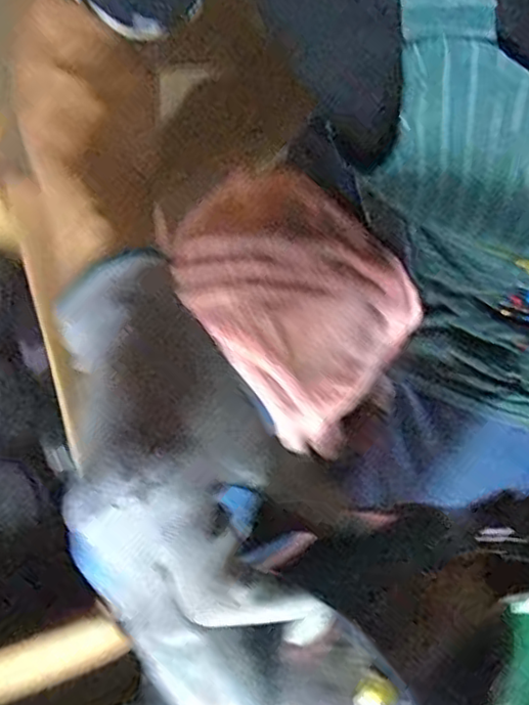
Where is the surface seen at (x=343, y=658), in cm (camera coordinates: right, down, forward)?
(3.2, 12.5, 27.6)

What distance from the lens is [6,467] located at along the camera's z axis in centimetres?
75.8

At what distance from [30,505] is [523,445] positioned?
520mm

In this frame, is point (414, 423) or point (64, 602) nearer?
point (414, 423)

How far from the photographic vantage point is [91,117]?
321 millimetres

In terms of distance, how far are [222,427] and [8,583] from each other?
1.824 ft

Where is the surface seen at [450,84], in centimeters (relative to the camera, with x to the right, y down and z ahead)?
(7.6, -11.0, 26.9)

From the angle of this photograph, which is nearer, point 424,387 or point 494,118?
point 494,118

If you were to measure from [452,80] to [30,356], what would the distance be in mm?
659

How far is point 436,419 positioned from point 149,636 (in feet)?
1.10

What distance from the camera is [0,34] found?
1768mm

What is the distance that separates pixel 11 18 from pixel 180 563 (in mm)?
1917

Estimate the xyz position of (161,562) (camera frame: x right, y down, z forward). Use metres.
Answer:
(-0.035, 0.072, 0.232)

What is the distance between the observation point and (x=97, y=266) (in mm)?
285

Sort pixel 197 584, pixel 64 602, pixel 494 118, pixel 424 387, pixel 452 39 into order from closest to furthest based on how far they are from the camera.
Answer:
pixel 197 584 → pixel 452 39 → pixel 494 118 → pixel 424 387 → pixel 64 602

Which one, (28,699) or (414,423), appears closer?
(414,423)

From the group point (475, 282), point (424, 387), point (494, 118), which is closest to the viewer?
point (494, 118)

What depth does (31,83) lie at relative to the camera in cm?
33.5

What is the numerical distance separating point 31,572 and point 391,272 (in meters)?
0.48

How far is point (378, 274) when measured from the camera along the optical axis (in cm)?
53.9

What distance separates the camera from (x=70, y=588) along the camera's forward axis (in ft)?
2.31

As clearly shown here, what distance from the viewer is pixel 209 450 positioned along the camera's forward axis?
0.797ft

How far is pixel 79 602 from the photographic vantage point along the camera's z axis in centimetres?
69.7
